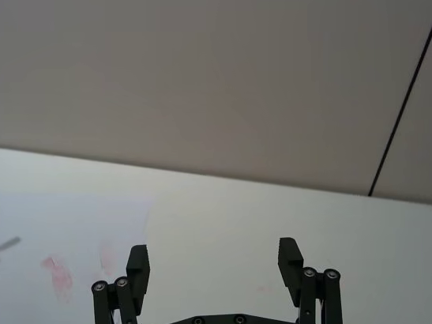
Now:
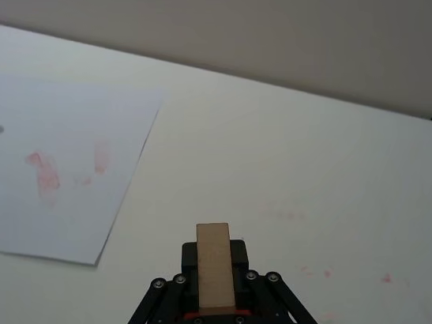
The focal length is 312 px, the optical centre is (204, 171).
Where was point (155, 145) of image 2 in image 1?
[150, 241]
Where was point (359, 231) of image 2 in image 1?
hidden
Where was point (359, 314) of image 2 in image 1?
out of view
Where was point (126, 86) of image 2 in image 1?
[121, 193]
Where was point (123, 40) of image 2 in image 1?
[116, 155]
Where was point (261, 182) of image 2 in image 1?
[240, 263]
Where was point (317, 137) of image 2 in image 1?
[280, 220]
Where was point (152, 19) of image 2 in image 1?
[140, 138]
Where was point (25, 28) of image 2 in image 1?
[32, 151]
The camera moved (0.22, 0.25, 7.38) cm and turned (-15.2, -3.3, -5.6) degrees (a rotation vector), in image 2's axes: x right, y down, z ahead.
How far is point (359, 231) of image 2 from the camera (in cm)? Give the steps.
Match in image 1: hidden, so can't triangulate
Depth by eye ~ 25.3 cm
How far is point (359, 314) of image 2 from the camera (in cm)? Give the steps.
Match in image 1: out of view, so can't triangulate
Depth by eye ~ 20.8 cm
